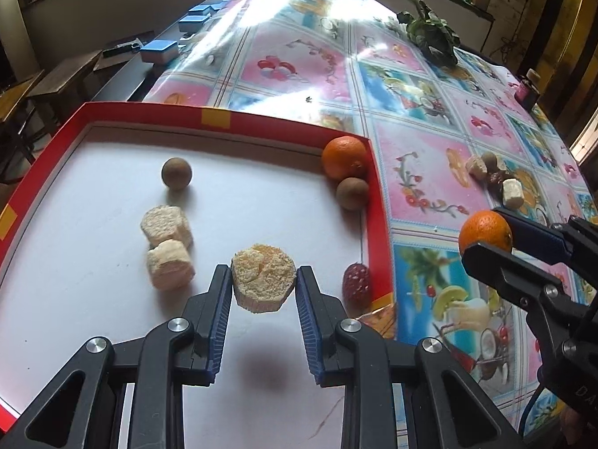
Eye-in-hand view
The segment joining the red tray near (220,118) and the red date near (356,284) has a length of 6.2 inches.
In camera coordinates, the red tray has a depth of 8.2 inches.
Between the red date and the pale sugarcane chunk, the one closer to the camera is the pale sugarcane chunk.
The true width of the pale sugarcane chunk is 1.0 inches.
